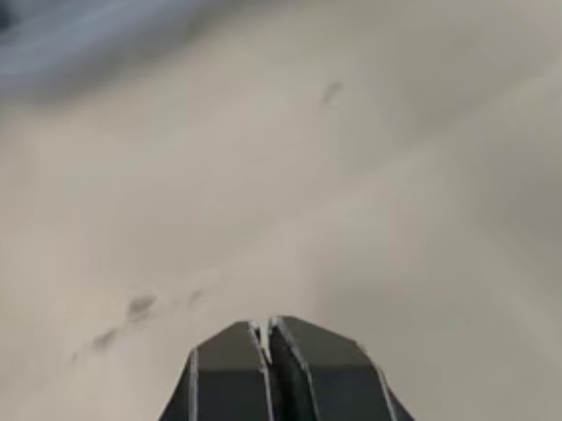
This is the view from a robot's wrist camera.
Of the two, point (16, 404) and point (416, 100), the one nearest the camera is point (16, 404).
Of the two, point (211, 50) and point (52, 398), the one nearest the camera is point (52, 398).
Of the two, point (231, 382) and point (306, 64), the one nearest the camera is point (231, 382).
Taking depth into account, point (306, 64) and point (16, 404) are 0.083 m apart.
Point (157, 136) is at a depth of 0.143 m.
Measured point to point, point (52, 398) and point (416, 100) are 0.089 m apart.
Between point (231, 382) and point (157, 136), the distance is 0.079 m.
